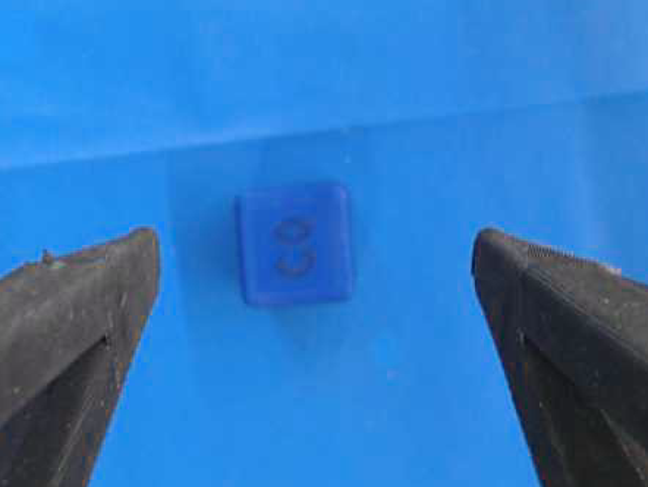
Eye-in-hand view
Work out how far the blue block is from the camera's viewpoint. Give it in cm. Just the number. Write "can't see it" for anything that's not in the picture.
32.9
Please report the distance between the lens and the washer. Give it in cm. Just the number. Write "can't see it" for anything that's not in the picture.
can't see it
